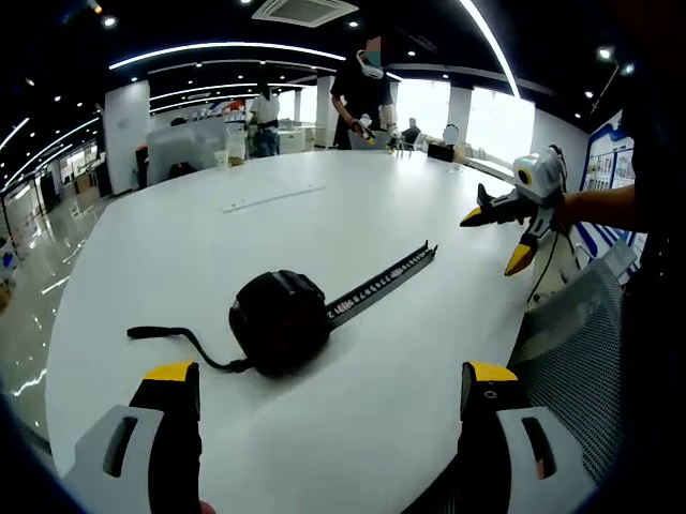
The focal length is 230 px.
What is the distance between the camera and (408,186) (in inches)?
29.53

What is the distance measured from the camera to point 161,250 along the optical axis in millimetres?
337

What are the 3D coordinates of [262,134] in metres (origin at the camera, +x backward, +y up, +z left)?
(-2.463, 1.630, 0.980)

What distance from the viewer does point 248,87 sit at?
461.9 centimetres

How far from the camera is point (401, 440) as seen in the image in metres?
0.146

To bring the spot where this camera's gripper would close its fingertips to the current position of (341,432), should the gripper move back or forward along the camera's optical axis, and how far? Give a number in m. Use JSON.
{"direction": "forward", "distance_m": 0.038}

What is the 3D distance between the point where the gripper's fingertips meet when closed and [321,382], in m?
0.097

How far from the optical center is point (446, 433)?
14.6cm

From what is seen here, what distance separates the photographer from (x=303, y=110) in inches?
216.60

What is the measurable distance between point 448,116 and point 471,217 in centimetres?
577.6

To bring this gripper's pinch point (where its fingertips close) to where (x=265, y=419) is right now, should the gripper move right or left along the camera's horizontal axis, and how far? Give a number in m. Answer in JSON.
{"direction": "left", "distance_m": 0.067}

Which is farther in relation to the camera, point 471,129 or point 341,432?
point 471,129

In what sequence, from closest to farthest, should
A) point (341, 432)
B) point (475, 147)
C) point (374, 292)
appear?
1. point (341, 432)
2. point (374, 292)
3. point (475, 147)

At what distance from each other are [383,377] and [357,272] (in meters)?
0.163

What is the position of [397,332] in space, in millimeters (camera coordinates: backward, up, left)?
(-245, -82, -68)

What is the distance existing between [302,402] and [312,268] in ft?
0.638

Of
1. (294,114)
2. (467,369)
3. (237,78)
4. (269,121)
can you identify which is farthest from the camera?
(294,114)

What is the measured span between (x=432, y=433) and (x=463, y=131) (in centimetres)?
589.2

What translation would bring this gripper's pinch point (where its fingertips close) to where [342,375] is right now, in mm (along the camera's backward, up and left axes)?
(-85, -53, 0)

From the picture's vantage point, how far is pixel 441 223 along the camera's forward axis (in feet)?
1.660

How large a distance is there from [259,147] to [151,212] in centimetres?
251.8

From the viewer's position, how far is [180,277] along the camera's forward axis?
0.284 m

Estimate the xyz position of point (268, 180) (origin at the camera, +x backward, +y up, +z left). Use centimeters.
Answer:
(-68.8, 26.6, 23.0)

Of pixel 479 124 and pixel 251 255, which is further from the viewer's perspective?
pixel 479 124

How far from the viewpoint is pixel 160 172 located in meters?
0.783

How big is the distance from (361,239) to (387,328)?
0.197 meters
